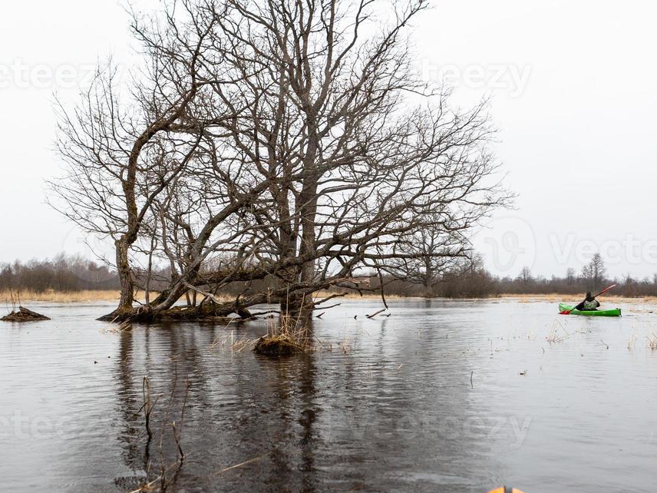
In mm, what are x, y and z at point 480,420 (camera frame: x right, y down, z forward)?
(1999, 2281, 7540)

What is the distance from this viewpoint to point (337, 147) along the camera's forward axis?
17111 millimetres

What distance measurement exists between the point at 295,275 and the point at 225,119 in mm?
5129

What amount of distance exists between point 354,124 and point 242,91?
4224mm

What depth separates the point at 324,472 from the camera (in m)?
5.43

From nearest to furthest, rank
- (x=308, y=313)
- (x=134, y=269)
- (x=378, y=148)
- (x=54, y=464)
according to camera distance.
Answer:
1. (x=54, y=464)
2. (x=378, y=148)
3. (x=308, y=313)
4. (x=134, y=269)

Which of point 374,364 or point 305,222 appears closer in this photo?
point 374,364

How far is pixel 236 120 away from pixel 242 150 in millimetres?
1164

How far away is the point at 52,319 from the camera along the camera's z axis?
27599 millimetres

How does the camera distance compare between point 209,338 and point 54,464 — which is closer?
point 54,464

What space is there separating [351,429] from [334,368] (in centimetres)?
517

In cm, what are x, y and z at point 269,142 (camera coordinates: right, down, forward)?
(-188, -330, 1897)

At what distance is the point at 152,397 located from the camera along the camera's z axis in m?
9.06

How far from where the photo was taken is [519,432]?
689 cm

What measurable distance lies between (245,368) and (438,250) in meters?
7.67

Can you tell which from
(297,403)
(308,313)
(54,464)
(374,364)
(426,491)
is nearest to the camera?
(426,491)

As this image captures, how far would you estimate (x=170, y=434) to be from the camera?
6.98 metres

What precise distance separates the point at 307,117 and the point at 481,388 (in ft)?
39.0

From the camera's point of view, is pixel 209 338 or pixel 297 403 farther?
pixel 209 338

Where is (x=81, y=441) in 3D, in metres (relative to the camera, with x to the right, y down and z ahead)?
(-2.77, 2.20, 6.63)

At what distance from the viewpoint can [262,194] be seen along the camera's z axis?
18.6m

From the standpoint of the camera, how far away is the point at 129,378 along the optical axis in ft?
36.0

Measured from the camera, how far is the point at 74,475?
547cm
